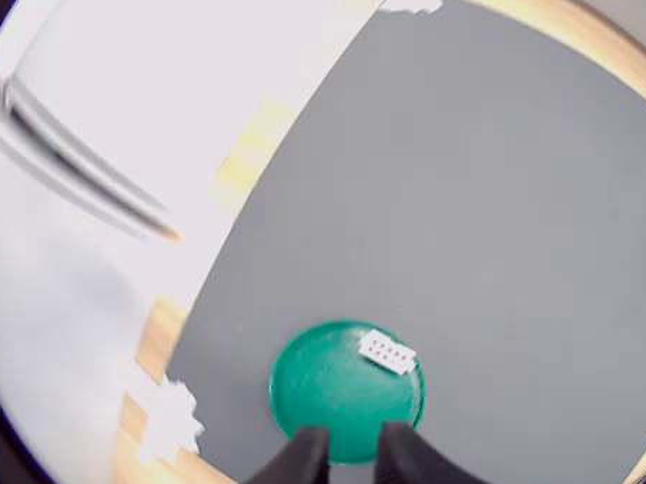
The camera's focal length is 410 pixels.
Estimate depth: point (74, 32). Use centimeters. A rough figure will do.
About 10 cm.

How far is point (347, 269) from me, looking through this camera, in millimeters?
About 226 mm.

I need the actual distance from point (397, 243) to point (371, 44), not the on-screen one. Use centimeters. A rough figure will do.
About 15 cm.

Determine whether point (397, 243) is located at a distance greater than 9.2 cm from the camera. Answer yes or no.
Yes.

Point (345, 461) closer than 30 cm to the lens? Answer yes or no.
Yes.

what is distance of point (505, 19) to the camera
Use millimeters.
About 243 mm.

